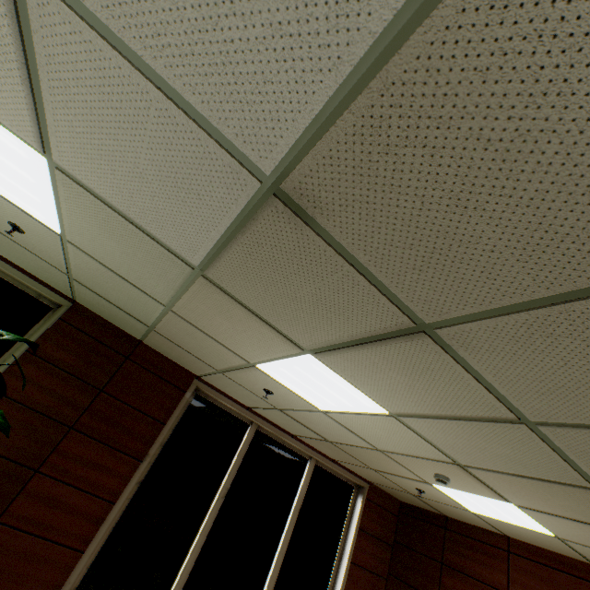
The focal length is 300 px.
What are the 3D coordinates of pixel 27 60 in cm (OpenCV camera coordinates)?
(-108, -94, 119)

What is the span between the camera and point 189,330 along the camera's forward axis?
3.02 metres

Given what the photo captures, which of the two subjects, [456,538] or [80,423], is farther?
[456,538]

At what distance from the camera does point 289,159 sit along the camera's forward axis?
1.06m

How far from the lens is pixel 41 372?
12.0 ft

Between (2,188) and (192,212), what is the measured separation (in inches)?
72.1

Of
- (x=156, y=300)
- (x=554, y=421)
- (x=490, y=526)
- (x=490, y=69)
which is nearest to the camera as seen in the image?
(x=490, y=69)

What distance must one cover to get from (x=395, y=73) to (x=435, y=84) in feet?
0.33

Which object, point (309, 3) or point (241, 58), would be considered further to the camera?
point (241, 58)

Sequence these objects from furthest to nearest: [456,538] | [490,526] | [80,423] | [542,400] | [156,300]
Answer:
[456,538]
[490,526]
[80,423]
[156,300]
[542,400]

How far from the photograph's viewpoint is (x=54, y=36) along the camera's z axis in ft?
3.43

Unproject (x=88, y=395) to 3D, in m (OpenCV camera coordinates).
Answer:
(-2.68, 1.31, 3.84)

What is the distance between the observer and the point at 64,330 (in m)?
3.89

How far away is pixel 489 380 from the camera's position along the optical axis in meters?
1.59

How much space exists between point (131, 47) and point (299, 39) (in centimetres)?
60

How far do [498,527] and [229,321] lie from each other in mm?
5151

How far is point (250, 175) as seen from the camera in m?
1.17

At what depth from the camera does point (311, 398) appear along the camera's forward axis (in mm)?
3143

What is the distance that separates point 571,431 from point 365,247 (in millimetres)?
1643

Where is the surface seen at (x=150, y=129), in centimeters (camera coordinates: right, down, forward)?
(-58, -67, 119)

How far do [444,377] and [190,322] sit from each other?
2.21m

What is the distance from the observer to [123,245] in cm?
212

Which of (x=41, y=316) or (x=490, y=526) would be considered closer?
(x=41, y=316)
